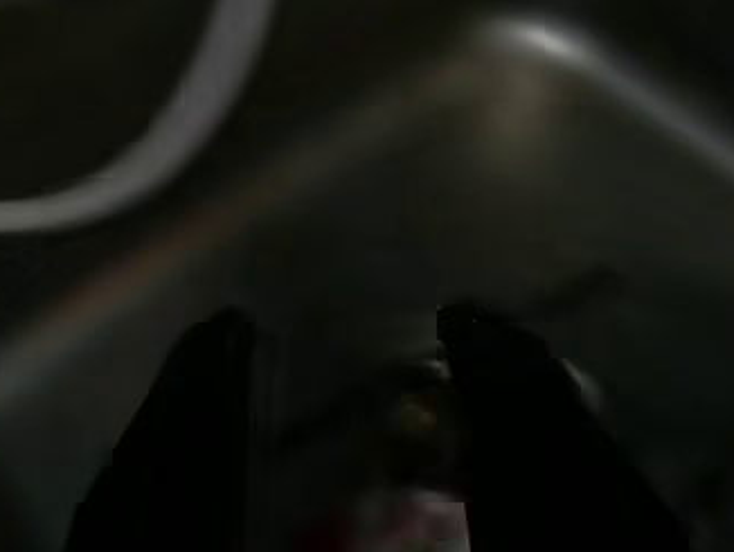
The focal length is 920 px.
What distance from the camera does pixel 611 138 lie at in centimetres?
51.4

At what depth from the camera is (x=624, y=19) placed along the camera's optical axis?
50.0 cm

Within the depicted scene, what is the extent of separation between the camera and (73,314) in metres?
0.413

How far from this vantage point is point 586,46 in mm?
516

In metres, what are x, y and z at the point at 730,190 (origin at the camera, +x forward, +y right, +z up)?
(0.502, 0.189, 0.046)

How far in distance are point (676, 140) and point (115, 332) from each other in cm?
31.4

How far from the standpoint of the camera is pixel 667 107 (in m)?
0.511

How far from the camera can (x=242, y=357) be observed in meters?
0.093

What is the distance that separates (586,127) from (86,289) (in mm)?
284

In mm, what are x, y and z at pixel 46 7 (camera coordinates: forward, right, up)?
(299, -110, 92)

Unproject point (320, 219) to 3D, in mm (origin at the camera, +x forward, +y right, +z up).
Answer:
(467, -25, 29)

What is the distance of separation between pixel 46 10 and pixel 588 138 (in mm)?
315

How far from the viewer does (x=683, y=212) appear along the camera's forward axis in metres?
0.498

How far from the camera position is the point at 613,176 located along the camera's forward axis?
0.506 meters

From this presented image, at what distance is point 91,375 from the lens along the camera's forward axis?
410 millimetres
